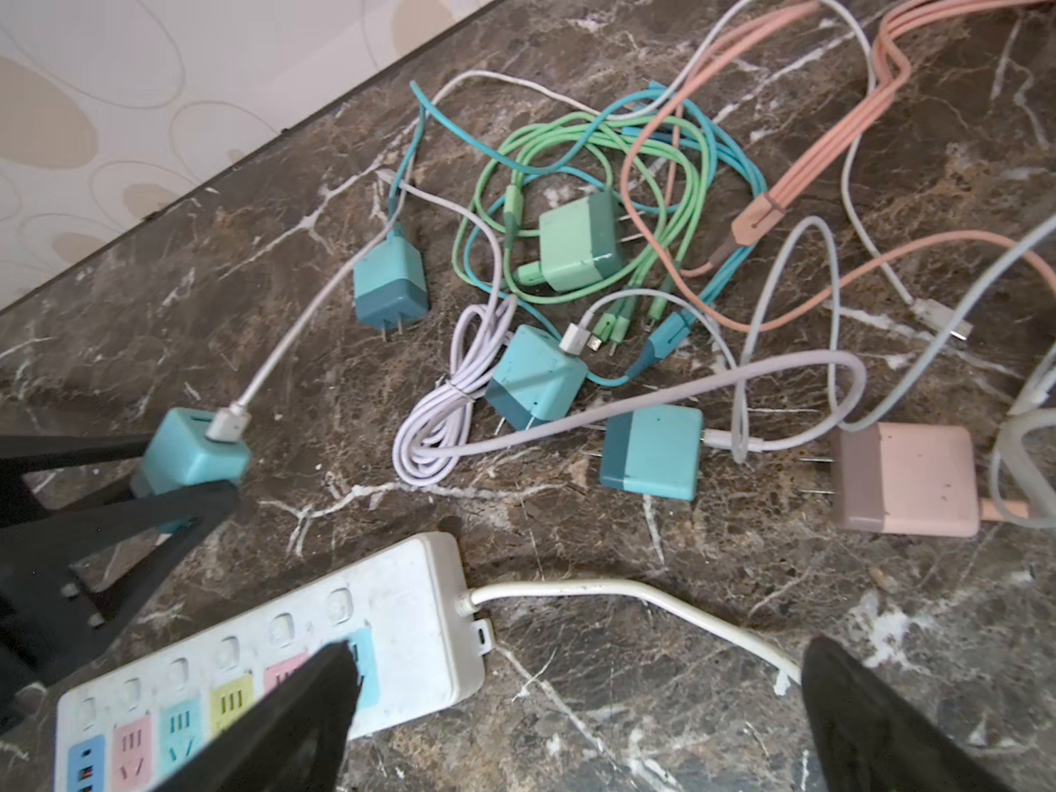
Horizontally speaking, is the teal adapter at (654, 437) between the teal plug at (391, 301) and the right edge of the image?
Yes
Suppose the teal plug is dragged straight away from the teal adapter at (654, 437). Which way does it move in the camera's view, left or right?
Left
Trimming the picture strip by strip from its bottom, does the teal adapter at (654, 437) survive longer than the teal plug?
No
